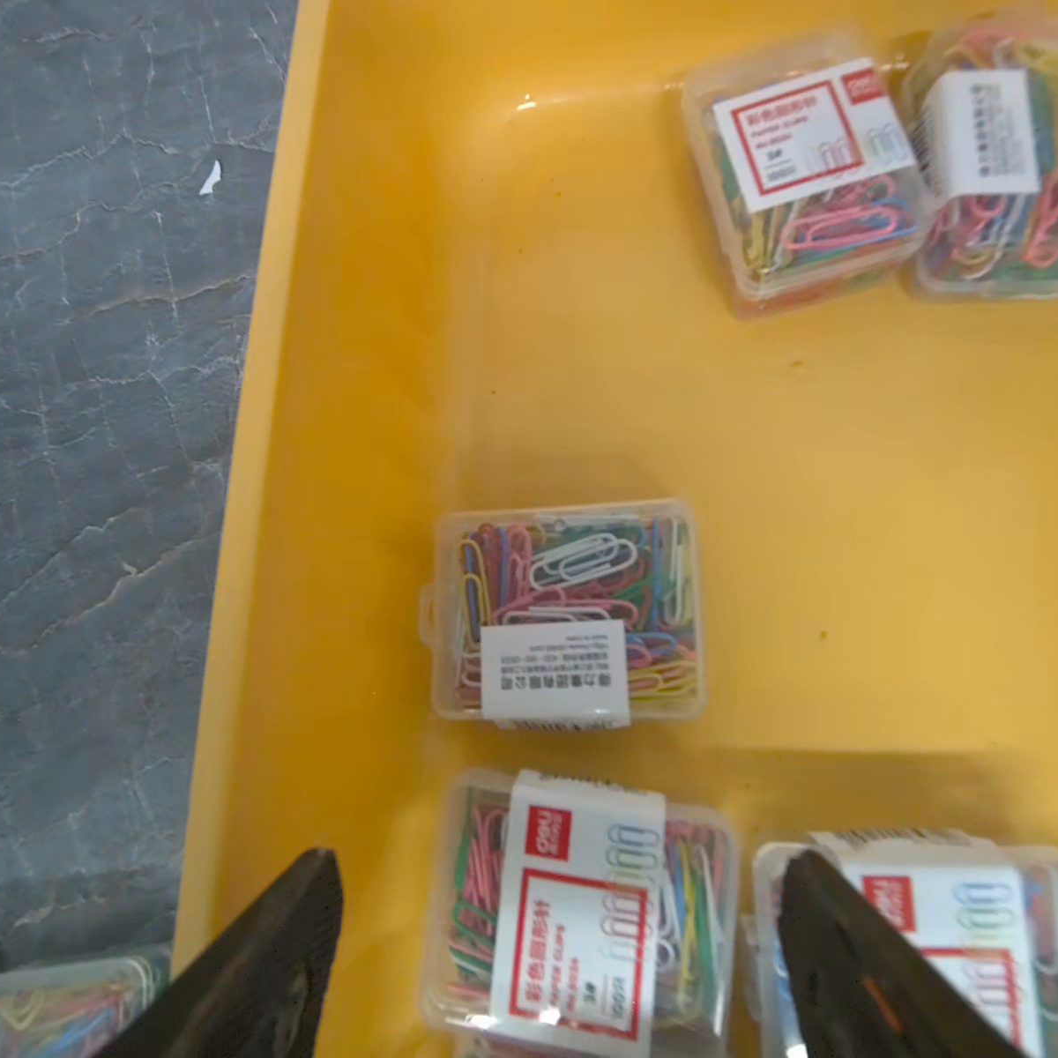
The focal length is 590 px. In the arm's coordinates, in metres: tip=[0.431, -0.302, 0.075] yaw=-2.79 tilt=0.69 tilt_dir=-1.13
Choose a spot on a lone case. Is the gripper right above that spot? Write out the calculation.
Lone case: at (569, 614)
Spot straight below the gripper: (577, 811)
Error right in the picture ≈ -0.003 m
Error up in the picture ≈ 0.042 m
Picture right, in the arm's axes = (cos(yaw), sin(yaw)) = (cos(-2.79), sin(-2.79)) = (-0.939, -0.344)
Picture up, in the arm's axes = (-sin(yaw), cos(yaw)) = (0.344, -0.939)
Move = error right × picture right + error up × picture up = -0.003 × (-0.939, -0.344) + 0.042 × (0.344, -0.939) = (0.017, -0.038) m
Goal = tip + move = (0.431, -0.302) + (0.017, -0.038) = (0.448, -0.340) m
Distance to move = √(0.017² + (-0.038)²) = 0.042 m
Lined up (within 0.02 m)? 0.042 ≥ 0.02, so no
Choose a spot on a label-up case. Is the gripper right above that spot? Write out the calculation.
Label-up case: at (584, 915)
Spot straight below the gripper: (577, 811)
Error right in the picture ≈ 0.001 m
Error up in the picture ≈ -0.021 m
Picture right, in the arm's axes = (cos(yaw), sin(yaw)) = (cos(-2.79), sin(-2.79)) = (-0.939, -0.344)
Picture up, in the arm's axes = (-sin(yaw), cos(yaw)) = (0.344, -0.939)
Move = error right × picture right + error up × picture up = 0.001 × (-0.939, -0.344) + (-0.021) × (0.344, -0.939) = (-0.008, 0.019) m
Goal = tip + move = (0.431, -0.302) + (-0.008, 0.019) = (0.423, -0.283) m
Distance to move = √((-0.008)² + 0.019²) = 0.021 m
Lined up (within 0.02 m)? 0.021 ≥ 0.02, so no
